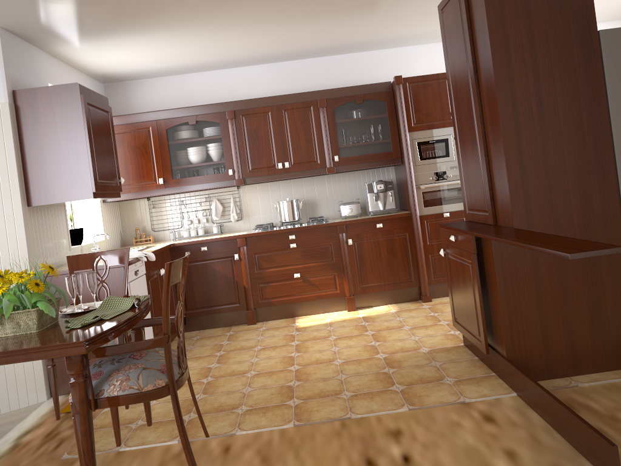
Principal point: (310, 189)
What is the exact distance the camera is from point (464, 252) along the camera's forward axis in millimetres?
3019

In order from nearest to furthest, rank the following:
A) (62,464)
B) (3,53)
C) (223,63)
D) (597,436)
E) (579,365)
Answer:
(597,436)
(62,464)
(579,365)
(3,53)
(223,63)

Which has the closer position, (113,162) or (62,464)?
(62,464)

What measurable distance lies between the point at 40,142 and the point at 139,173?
138 cm

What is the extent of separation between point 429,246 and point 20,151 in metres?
3.35

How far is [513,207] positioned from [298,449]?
1.57 m

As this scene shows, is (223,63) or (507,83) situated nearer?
(507,83)

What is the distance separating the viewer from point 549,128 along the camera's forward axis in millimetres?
2755

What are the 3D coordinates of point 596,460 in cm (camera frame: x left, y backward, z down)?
(-103, -192, 97)

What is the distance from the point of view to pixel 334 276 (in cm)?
484

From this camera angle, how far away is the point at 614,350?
2759 millimetres

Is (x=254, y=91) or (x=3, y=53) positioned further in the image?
(x=254, y=91)

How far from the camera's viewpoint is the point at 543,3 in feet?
9.05

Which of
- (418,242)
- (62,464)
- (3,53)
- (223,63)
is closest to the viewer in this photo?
(62,464)

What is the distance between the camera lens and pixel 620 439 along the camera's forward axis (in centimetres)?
211

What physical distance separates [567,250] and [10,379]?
331 centimetres

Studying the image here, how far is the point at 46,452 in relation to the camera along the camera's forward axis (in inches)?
106

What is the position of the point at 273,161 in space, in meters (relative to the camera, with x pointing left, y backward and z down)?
(0.34, -4.94, -0.26)

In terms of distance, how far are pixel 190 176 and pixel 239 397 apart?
93.4 inches

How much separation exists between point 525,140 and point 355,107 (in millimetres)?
2374

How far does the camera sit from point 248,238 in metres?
4.82

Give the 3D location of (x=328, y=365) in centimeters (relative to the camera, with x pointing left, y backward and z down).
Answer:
(-12, -342, 112)

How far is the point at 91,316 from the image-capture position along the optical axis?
198cm
